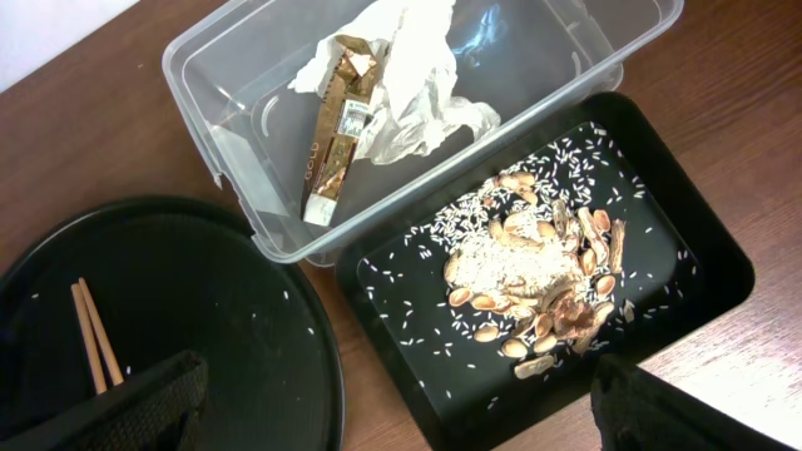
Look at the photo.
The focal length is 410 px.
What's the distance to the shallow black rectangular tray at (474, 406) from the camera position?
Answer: 33.7 cm
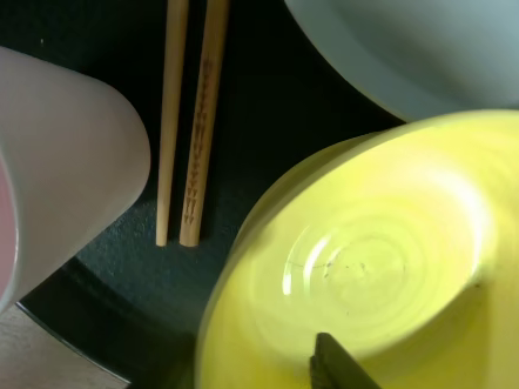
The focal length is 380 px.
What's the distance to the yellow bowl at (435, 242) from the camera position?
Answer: 14.3 cm
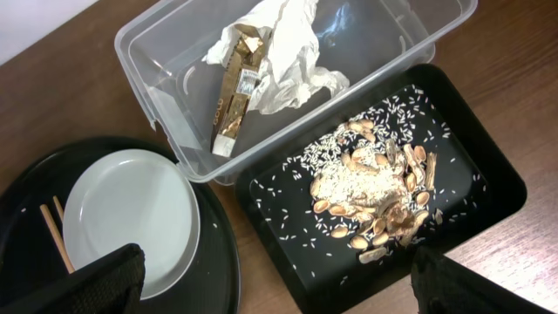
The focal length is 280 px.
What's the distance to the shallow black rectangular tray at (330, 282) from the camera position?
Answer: 33.7 cm
